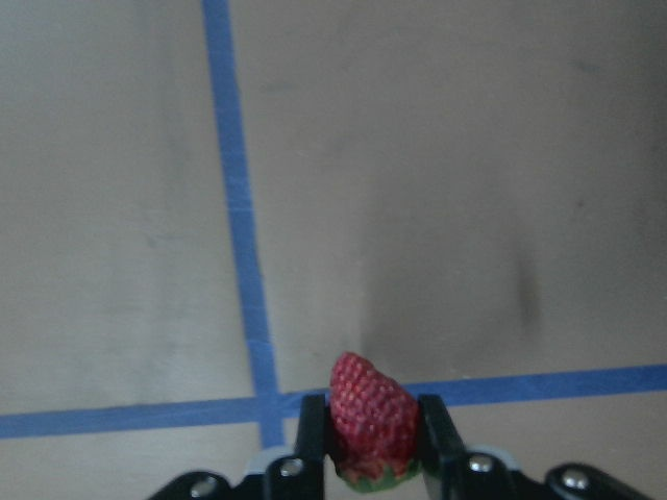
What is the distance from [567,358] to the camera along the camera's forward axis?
178 millimetres

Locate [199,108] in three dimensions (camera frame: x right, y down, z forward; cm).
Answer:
(-5.1, -5.3, 18.0)

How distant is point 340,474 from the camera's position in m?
0.142

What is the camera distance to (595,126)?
17.2 cm

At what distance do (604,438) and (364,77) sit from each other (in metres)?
0.160

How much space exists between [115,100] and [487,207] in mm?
144

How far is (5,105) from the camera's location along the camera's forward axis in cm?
18.5

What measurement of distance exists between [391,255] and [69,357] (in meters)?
0.133

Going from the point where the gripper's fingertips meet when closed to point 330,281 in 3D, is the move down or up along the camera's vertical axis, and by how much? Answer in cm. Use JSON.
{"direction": "up", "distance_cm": 4.6}

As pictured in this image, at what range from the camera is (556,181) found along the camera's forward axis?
0.571 ft

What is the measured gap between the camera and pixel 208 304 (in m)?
0.186

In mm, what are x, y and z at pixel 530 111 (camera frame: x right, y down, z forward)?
(70, -50, 173)

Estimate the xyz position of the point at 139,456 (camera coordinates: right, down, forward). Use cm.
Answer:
(-7.8, 8.2, 19.2)

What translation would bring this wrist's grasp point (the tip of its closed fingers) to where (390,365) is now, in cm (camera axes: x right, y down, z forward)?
(0.9, -1.5, 2.2)

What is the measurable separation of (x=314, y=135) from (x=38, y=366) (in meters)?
0.142

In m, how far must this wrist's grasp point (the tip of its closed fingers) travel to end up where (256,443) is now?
0.054

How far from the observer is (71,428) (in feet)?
0.633

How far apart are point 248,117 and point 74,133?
6.8cm

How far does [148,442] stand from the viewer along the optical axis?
191mm

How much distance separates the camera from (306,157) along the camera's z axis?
179mm

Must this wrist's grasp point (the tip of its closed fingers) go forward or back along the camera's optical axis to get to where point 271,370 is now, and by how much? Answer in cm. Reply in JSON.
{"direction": "forward", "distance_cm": 2.5}

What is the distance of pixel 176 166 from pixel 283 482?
0.123 metres
